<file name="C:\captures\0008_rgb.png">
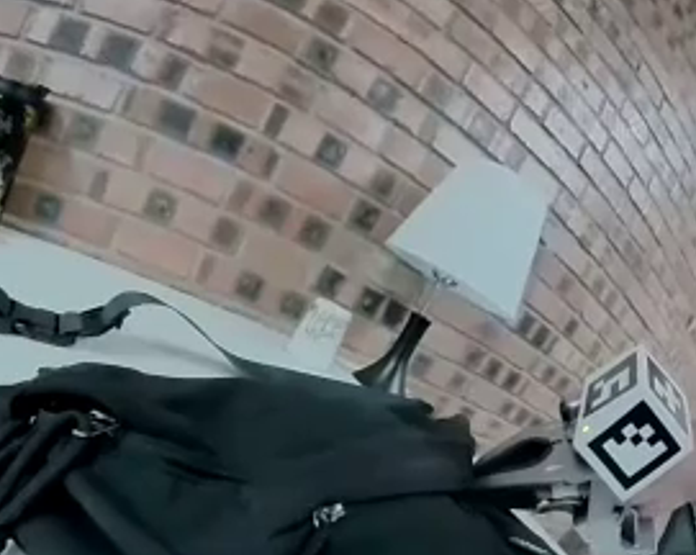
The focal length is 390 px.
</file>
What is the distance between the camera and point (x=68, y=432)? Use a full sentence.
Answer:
Point (x=68, y=432) sits 0.108 metres from the camera.
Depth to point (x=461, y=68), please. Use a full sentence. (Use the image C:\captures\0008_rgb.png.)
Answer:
The estimated depth of point (x=461, y=68) from the camera is 0.664 metres.
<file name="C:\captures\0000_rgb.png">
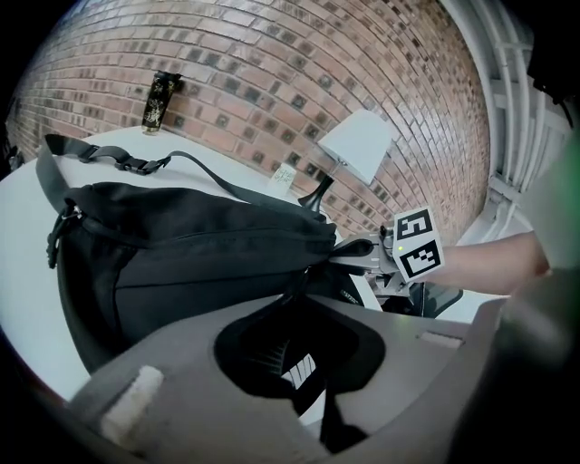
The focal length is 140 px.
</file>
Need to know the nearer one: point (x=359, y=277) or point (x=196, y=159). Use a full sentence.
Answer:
Of point (x=359, y=277) and point (x=196, y=159), the shallower in depth is point (x=196, y=159).
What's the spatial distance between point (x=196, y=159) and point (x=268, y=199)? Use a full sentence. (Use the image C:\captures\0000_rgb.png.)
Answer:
The distance from point (x=196, y=159) to point (x=268, y=199) is 0.174 metres.
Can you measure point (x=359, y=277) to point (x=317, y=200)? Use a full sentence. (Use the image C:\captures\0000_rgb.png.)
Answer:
As the crow flies, point (x=359, y=277) to point (x=317, y=200) is 0.290 metres.
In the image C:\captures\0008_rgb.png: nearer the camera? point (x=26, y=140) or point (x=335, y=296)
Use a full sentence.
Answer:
Weighing point (x=26, y=140) against point (x=335, y=296) for camera distance, the nearer is point (x=26, y=140).
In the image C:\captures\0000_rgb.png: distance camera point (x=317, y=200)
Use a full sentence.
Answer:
Point (x=317, y=200) sits 0.480 metres from the camera.
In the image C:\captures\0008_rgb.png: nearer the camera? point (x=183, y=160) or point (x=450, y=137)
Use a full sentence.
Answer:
Between point (x=183, y=160) and point (x=450, y=137), the one that comes first in depth is point (x=183, y=160).
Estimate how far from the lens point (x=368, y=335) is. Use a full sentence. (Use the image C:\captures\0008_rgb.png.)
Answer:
The estimated depth of point (x=368, y=335) from the camera is 0.698 metres.
